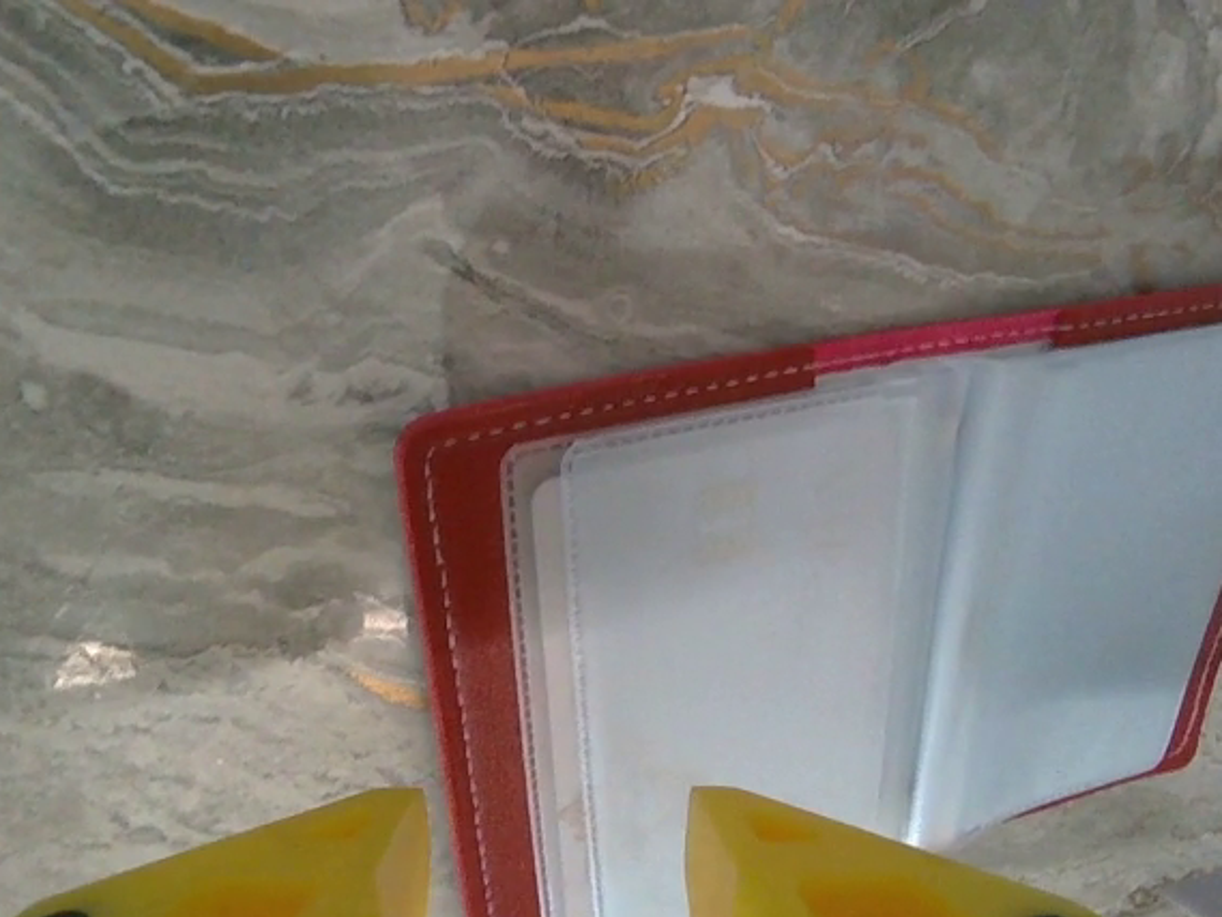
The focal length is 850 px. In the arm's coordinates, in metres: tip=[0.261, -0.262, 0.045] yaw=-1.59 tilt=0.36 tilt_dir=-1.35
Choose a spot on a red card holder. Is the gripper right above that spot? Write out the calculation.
Red card holder: at (452, 456)
Where the gripper would land: (497, 718)
Gap right in the image ≈ -0.005 m
Gap up in the image ≈ 0.037 m
Image right, in the arm's axes = (cos(yaw), sin(yaw)) = (cos(-1.59), sin(-1.59)) = (-0.019, -1.000)
Image up, in the arm's axes = (-sin(yaw), cos(yaw)) = (1.000, -0.019)
Move = gap right * image right + gap up * image up = -0.005 * (-0.019, -1.000) + 0.037 * (1.000, -0.019) = (0.037, 0.004) m
New position = tip + move = (0.261, -0.262) + (0.037, 0.004) = (0.298, -0.258) m
Distance to move = sqrt(0.037^2 + 0.004^2) = 0.037 m
Lined up (within 0.02 m)? 0.037 >= 0.02, so no
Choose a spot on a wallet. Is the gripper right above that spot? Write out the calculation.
Wallet: at (881, 580)
Where the gripper would land: (497, 718)
Gap right in the image ≈ 0.061 m
Gap up in the image ≈ 0.010 m
Image right, in the arm's axes = (cos(yaw), sin(yaw)) = (cos(-1.59), sin(-1.59)) = (-0.019, -1.000)
Image up, in the arm's axes = (-sin(yaw), cos(yaw)) = (1.000, -0.019)
Move = gap right * image right + gap up * image up = 0.061 * (-0.019, -1.000) + 0.010 * (1.000, -0.019) = (0.009, -0.061) m
New position = tip + move = (0.261, -0.262) + (0.009, -0.061) = (0.270, -0.323) m
Distance to move = sqrt(0.009^2 + (-0.061)^2) = 0.062 m
Lined up (within 0.02 m)? 0.062 >= 0.02, so no
